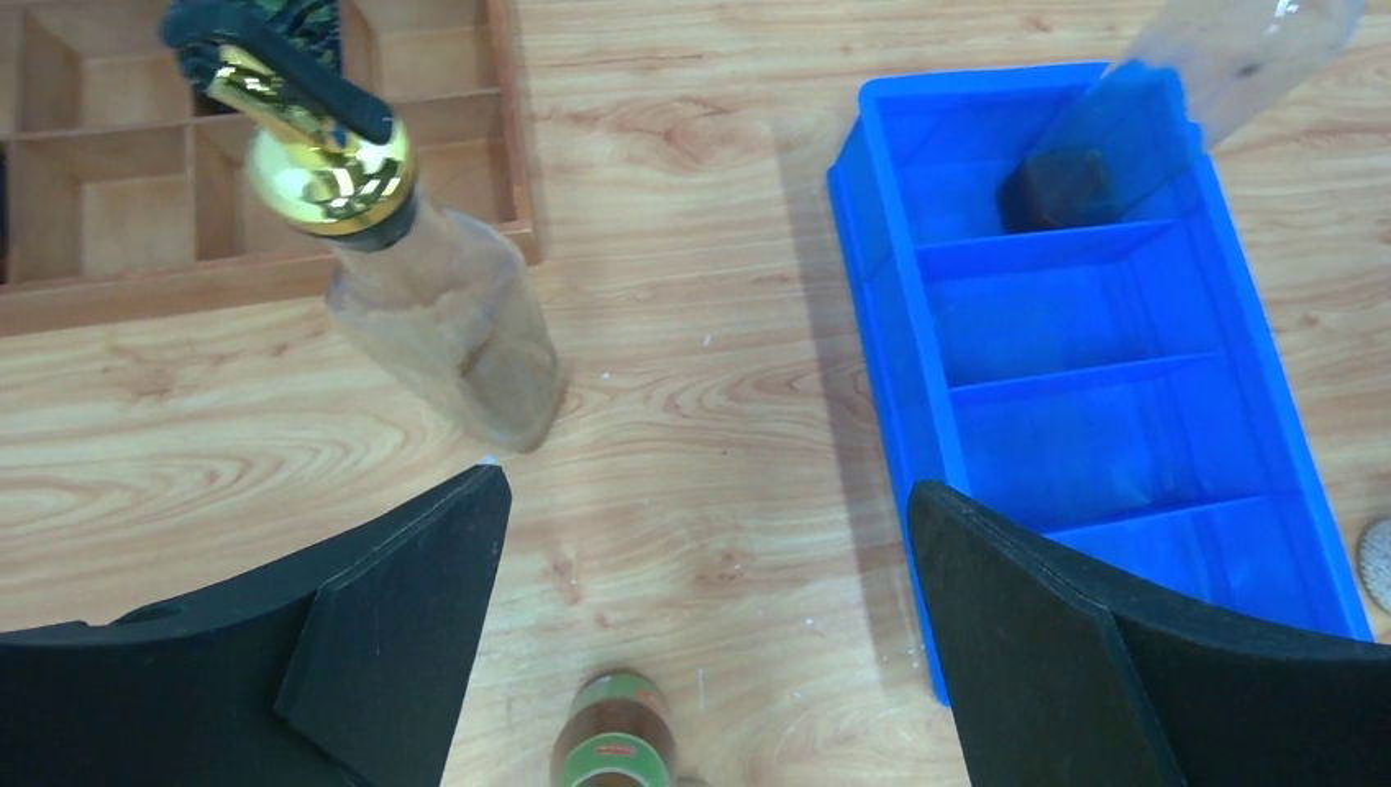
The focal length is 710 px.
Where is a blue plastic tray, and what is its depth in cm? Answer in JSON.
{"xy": [1085, 397], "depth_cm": 44.4}
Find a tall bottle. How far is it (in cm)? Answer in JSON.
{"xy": [1224, 53], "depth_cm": 29.1}
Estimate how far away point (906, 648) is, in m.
0.40
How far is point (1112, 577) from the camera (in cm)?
9.1
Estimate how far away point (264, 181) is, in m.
0.15
